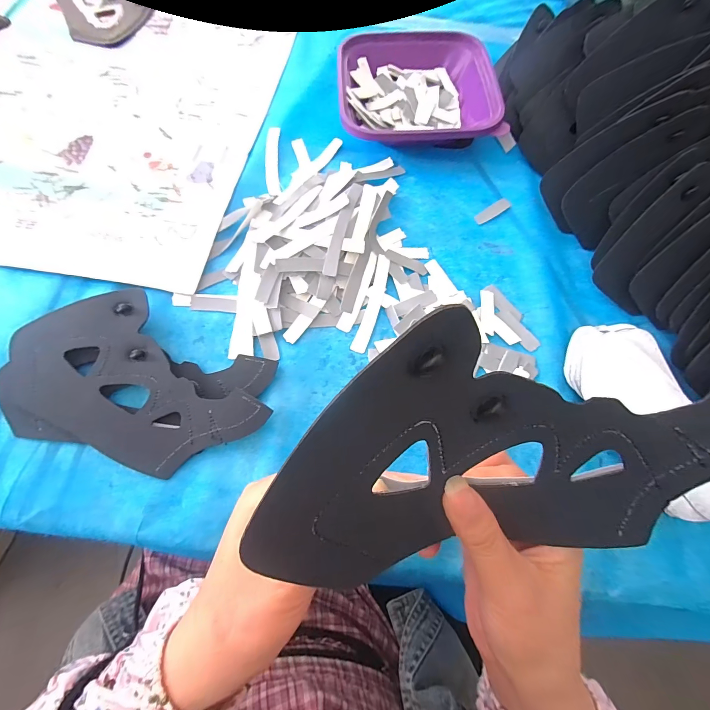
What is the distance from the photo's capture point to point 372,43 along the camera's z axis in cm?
41.0

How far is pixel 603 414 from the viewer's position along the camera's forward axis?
0.145 meters

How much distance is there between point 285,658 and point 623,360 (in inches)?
15.84

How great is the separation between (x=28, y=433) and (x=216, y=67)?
48.0cm

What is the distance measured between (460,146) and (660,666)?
2593mm

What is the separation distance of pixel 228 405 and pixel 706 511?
1.190 ft

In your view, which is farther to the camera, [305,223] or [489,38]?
[489,38]

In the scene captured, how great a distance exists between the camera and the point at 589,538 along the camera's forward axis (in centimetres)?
15.9

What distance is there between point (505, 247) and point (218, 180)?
322mm

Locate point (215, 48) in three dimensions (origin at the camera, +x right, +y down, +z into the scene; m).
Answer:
(-0.190, -0.419, 0.444)

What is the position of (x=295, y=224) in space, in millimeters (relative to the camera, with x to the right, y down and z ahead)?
(-59, -130, 324)

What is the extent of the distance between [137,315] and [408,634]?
398 mm

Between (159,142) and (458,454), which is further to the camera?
(159,142)

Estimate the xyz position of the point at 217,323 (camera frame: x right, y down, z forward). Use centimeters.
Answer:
(-12.9, -3.0, 30.4)

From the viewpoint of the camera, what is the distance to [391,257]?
1.090 feet

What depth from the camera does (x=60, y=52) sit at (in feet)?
1.442

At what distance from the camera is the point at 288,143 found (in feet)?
1.251

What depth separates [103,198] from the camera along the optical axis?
1.145ft

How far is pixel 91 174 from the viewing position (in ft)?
1.188

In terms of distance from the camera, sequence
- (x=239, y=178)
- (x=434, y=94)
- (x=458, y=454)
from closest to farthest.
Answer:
1. (x=458, y=454)
2. (x=239, y=178)
3. (x=434, y=94)

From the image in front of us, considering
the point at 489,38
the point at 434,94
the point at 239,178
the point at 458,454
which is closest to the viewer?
the point at 458,454

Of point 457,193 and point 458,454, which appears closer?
point 458,454

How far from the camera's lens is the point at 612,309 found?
327 millimetres
